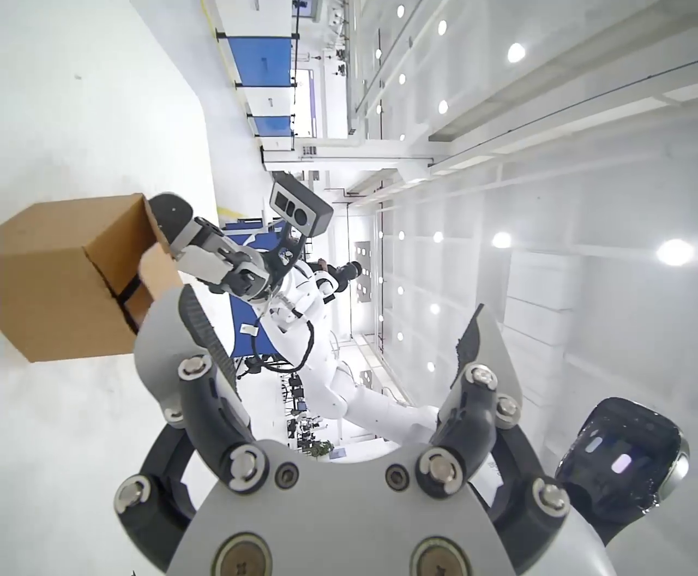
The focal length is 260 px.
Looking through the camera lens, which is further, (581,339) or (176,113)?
(581,339)

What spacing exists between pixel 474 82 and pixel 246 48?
3364 mm

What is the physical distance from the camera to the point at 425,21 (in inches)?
159.94

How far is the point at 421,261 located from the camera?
5.726 metres

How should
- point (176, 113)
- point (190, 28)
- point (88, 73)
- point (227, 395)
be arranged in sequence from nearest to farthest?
point (227, 395) < point (88, 73) < point (176, 113) < point (190, 28)

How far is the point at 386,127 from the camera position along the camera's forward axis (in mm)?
5832

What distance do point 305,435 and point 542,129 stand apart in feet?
21.545

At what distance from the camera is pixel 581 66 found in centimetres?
264.3

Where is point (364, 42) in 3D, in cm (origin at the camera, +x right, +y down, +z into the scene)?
(53.9, -553.3, 541.9)

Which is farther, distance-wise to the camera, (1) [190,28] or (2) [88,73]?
(1) [190,28]

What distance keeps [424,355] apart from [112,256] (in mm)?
6286

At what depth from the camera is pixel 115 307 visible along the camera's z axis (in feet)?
0.466

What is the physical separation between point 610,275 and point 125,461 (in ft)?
14.672

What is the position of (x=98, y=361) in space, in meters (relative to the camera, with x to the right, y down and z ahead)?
(-0.218, 0.060, 0.224)

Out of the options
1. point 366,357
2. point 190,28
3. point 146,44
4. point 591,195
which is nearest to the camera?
point 146,44

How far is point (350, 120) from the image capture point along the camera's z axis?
603.9cm

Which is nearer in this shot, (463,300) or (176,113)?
(176,113)

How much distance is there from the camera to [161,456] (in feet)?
0.237

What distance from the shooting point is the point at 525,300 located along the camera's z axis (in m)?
3.944

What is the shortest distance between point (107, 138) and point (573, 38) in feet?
14.363

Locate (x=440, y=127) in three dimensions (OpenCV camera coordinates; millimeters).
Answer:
(1753, -2904, 4413)

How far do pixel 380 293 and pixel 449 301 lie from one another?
7.755 ft

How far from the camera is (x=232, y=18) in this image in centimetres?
306.8
